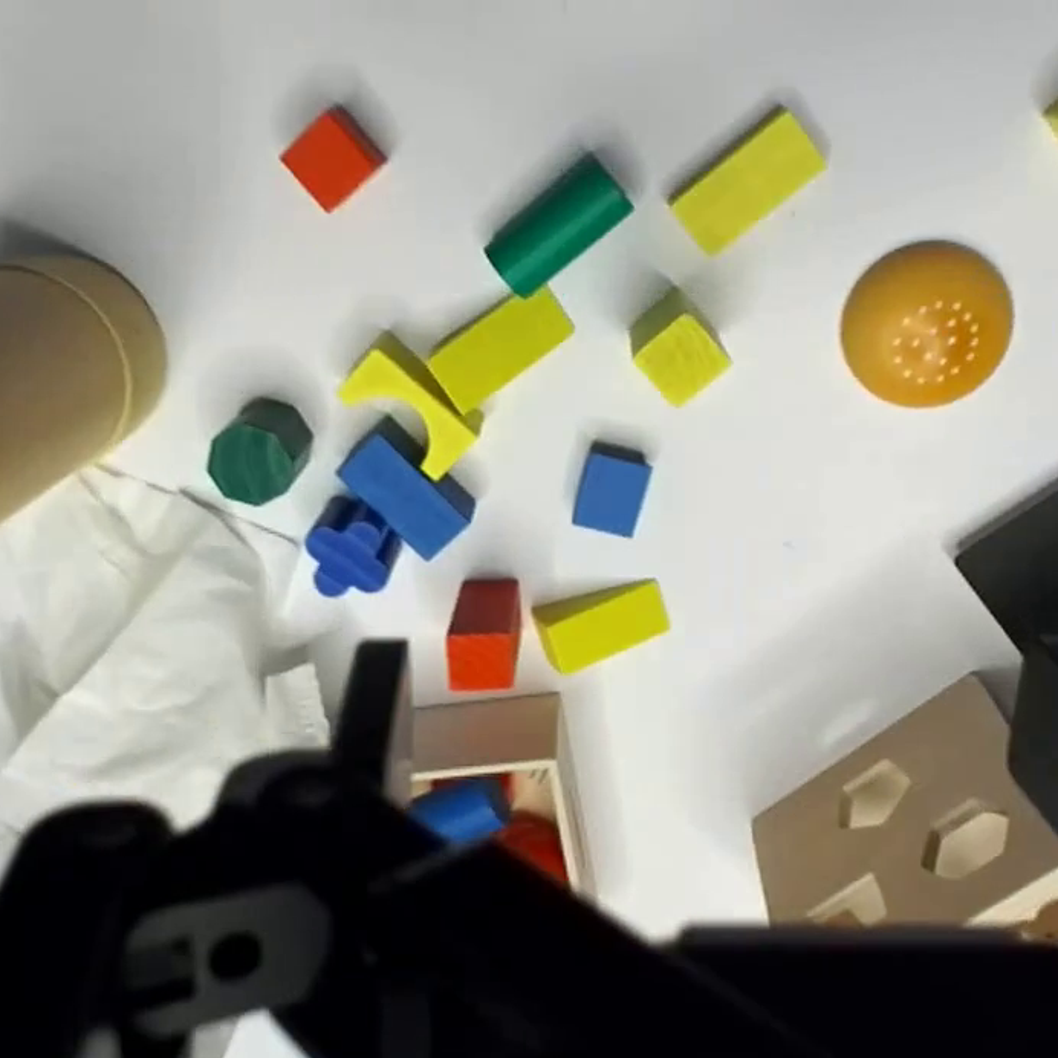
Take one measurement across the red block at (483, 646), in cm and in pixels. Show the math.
True size: about 5.5 cm
Opposite edges: (483, 580), (483, 690)
Size in the image = 690 - 580 = 110 px
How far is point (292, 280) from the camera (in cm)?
49.6
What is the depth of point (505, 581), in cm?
54.9
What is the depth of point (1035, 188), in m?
0.458
